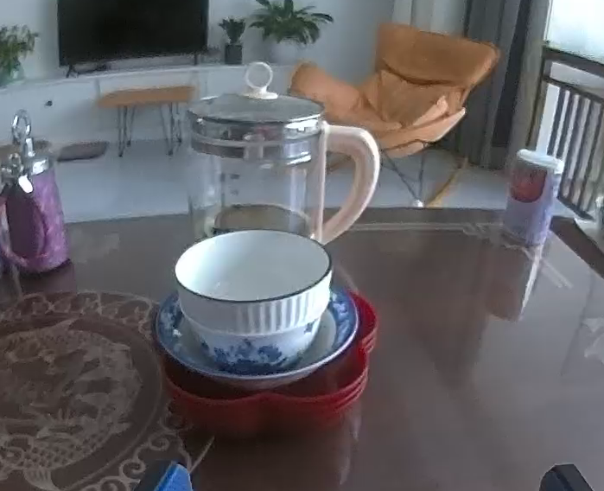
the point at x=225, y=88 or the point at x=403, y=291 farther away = point at x=225, y=88
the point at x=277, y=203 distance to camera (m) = 0.57
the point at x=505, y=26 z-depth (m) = 2.31
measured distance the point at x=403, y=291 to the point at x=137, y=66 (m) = 2.71
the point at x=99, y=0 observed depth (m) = 2.62
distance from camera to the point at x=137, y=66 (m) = 2.82
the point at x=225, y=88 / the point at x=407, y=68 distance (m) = 1.05
